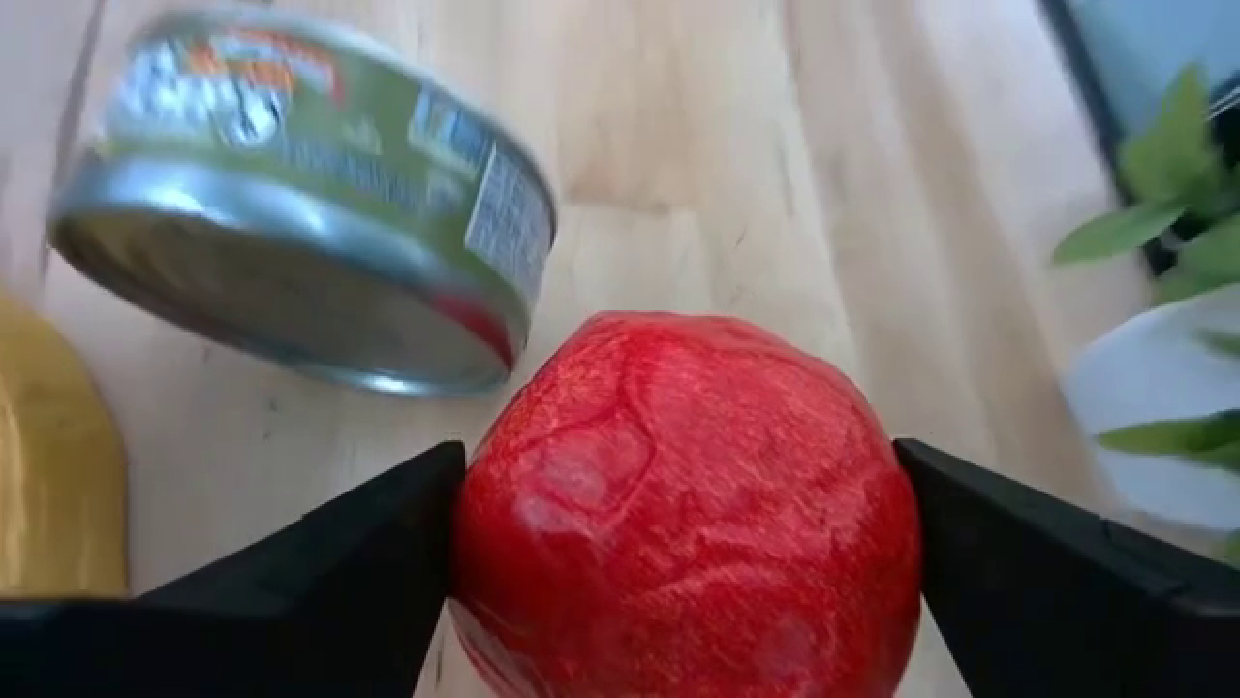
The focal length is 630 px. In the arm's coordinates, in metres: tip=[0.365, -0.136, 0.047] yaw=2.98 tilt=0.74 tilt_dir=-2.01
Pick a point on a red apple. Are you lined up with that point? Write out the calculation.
Red apple: at (690, 514)
Going straight down, the gripper lands at: (683, 464)
Gap right in the image ~ -0.009 m
Gap up in the image ~ -0.013 m
Image right, in the arm's axes = (cos(yaw), sin(yaw)) = (cos(2.98), sin(2.98)) = (-0.987, 0.161)
Image up, in the arm's axes = (-sin(yaw), cos(yaw)) = (-0.161, -0.987)
Move = gap right * image right + gap up * image up = -0.009 * (-0.987, 0.161) + (-0.013) * (-0.161, -0.987) = (0.011, 0.011) m
New position = tip + move = (0.365, -0.136) + (0.011, 0.011) = (0.376, -0.125) m
Distance to move = sqrt(0.011**2 + 0.011**2) = 0.016 m
Lined up (within 0.02 m)? 0.016 < 0.02, so yes
